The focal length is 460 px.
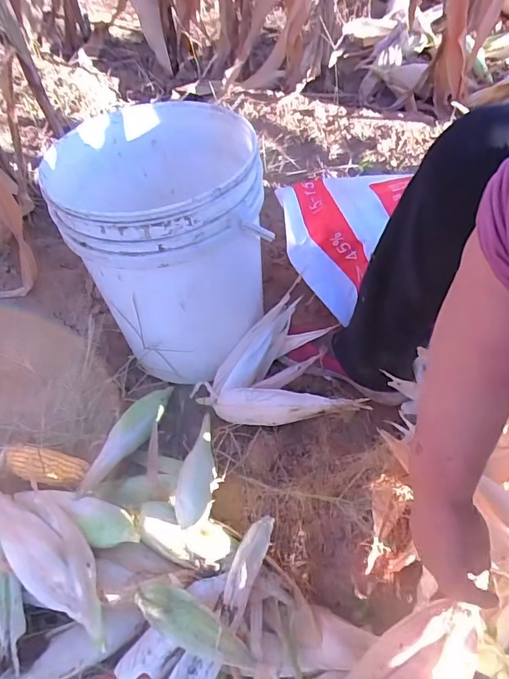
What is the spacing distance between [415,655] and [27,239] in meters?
1.10

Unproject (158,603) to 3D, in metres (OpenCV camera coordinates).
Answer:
(-0.118, 0.325, 0.569)

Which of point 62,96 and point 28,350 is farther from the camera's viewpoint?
point 62,96

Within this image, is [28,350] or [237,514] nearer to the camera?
[237,514]

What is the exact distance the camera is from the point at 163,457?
74.3 centimetres

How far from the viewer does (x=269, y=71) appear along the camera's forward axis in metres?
1.37

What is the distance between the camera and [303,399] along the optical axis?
0.72m

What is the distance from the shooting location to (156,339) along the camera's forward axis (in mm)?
733

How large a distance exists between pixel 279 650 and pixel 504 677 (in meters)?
0.26

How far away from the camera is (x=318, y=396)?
0.71 meters

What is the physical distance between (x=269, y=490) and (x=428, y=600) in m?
0.25

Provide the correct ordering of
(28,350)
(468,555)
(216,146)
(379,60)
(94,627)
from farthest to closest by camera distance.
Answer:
(379,60) > (28,350) > (216,146) > (94,627) > (468,555)

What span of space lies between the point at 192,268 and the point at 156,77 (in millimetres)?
1159

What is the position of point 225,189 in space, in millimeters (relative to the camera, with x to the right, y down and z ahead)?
(-36, -185, 570)

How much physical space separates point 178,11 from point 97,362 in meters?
1.18

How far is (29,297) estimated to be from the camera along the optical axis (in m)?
0.92

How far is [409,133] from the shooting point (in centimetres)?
119.5

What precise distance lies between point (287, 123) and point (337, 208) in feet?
1.97

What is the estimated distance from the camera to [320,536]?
0.67 m

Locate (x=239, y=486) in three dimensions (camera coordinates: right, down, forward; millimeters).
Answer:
(-24, 231, 722)

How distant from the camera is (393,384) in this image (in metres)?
0.65

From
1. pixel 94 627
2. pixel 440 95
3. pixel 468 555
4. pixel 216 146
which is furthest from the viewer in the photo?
pixel 440 95

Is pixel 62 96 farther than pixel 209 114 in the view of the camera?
Yes
